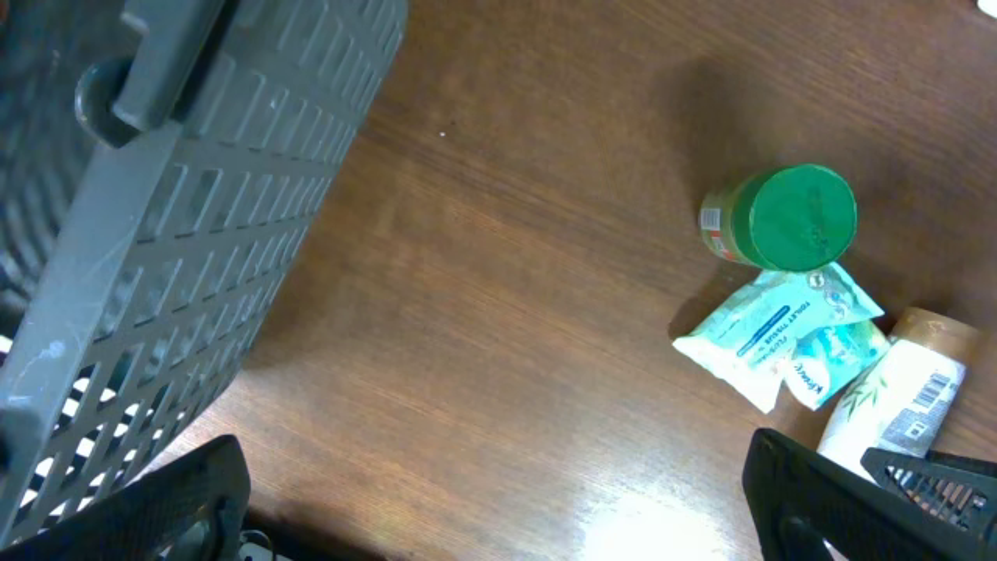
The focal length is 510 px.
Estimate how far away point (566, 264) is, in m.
0.393
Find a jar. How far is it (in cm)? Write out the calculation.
Pixel: (776, 220)
Opposite edges: (769, 172), (788, 269)
Apparent size = √((788 - 769)² + (269 - 172)²) = 99 px
Physical size ≈ 6.1 cm
Depth = focal length × physical size / apparent size = 510 × 6.1 / 99 = 31.4 cm
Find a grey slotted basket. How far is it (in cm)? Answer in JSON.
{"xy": [198, 200], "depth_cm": 18.2}
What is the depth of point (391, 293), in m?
0.396
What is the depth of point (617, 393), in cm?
40.5
